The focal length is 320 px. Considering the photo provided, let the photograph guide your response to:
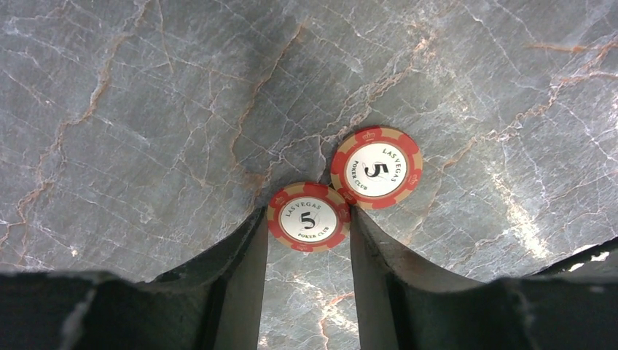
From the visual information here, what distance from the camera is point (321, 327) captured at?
7.54 inches

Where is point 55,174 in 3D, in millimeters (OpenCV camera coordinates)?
(-116, -1, 139)

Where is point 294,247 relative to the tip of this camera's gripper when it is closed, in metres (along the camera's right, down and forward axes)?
(-0.008, 0.017, 0.007)

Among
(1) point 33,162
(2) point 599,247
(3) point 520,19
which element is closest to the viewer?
(3) point 520,19

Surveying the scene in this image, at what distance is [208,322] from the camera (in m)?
0.056

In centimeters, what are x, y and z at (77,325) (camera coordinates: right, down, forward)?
(-2.3, 1.5, 3.0)

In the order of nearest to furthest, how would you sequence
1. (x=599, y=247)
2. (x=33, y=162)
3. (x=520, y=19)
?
(x=520, y=19) < (x=33, y=162) < (x=599, y=247)

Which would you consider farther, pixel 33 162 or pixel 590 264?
pixel 590 264

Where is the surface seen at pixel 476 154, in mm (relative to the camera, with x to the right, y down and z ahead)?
(71, -10, 136)

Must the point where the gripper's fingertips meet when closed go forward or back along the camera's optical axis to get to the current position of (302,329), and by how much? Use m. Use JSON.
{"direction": "forward", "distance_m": 0.044}

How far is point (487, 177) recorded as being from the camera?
142mm

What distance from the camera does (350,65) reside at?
0.387 feet

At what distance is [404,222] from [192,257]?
0.358 feet

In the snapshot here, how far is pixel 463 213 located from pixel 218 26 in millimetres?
134

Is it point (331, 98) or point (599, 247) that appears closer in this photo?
point (331, 98)

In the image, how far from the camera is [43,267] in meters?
0.167

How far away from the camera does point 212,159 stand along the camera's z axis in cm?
13.7

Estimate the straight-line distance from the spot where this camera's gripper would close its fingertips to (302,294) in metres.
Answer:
0.057

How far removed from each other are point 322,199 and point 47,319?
0.376 feet

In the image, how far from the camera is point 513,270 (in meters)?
0.170

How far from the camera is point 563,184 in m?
0.144

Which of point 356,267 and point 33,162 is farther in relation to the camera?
point 33,162

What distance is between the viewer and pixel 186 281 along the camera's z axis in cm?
6.7

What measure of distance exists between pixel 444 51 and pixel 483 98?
26 mm

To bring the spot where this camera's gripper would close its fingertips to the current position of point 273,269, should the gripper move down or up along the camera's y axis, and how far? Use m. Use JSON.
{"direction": "down", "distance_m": 0.031}

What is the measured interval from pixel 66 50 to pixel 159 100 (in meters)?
0.035

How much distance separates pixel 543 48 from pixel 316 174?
99 millimetres
